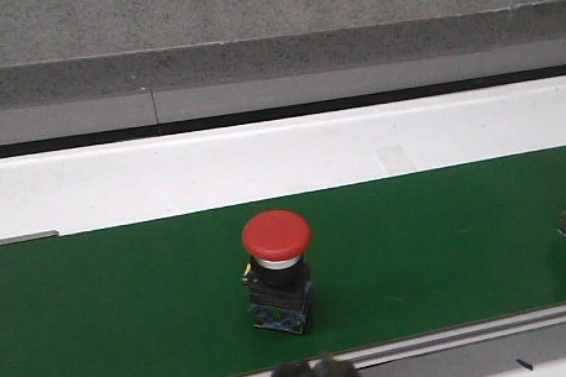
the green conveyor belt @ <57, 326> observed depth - 38.3 centimetres
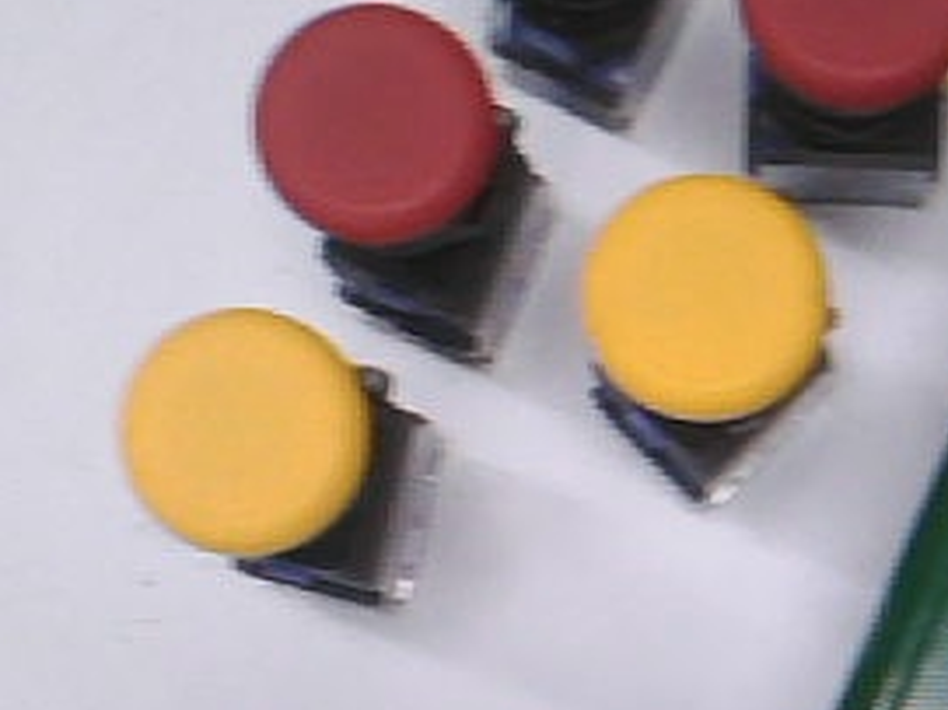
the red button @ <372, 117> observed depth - 26.7 centimetres
